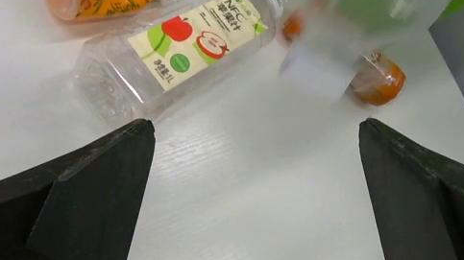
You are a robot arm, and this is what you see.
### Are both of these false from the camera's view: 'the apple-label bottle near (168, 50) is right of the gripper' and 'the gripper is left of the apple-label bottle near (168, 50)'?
Yes

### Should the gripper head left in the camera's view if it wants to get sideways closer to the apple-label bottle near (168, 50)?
Yes

